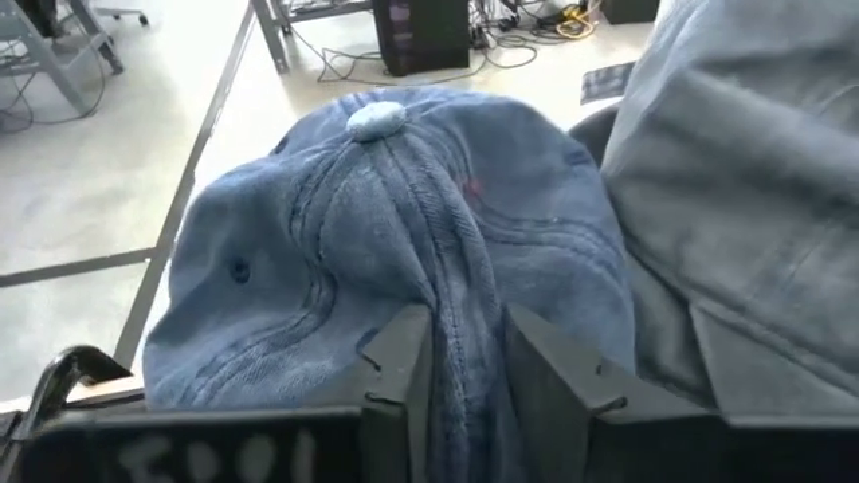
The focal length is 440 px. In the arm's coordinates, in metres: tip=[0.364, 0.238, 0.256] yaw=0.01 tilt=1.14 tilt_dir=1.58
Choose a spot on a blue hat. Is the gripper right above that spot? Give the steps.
Blue hat: pixel (389, 255)
Where the gripper would land: (473, 321)
Offset right in the image: about -0.021 m
Offset up in the image: about 0.010 m
Image right, in the arm's axes = (cos(yaw), sin(yaw)) = (cos(0.01), sin(0.01)) = (1.000, 0.010)
Image up, in the arm's axes = (-sin(yaw), cos(yaw)) = (-0.010, 1.000)
Move = offset right * image right + offset up * image up = -0.021 * (1.000, 0.010) + 0.010 * (-0.010, 1.000) = (-0.021, 0.010) m
Goal = tip + move = (0.364, 0.238) + (-0.021, 0.010) = (0.343, 0.248) m
Distance to move = sqrt((-0.021)^2 + 0.010^2) = 0.023 m
Lined up (within 0.02 m)? 0.023 >= 0.02, so no
